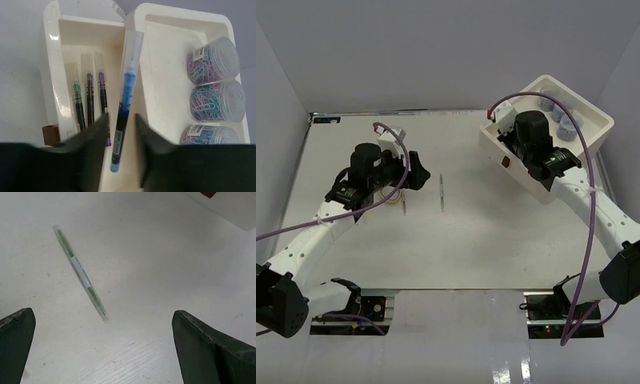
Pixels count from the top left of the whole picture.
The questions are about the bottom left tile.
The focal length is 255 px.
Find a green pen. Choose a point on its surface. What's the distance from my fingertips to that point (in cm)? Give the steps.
Where the fingertips would meet: at (102, 315), depth ≈ 14.9 cm
Green pen: at (81, 273), depth ≈ 35.7 cm
Forward = object depth − fingertip depth = 35.7 − 14.9 = 20.8 cm
Right of the fingertips ≈ -3.6 cm
Down from the fingertips ≈ -3.5 cm
Total distance = √(forward² + right² + down²) = √(20.8² + (-3.6)² + (-3.5)²) = 21.4 cm
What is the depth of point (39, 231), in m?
0.36
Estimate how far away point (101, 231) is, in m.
0.39
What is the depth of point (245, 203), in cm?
42.9
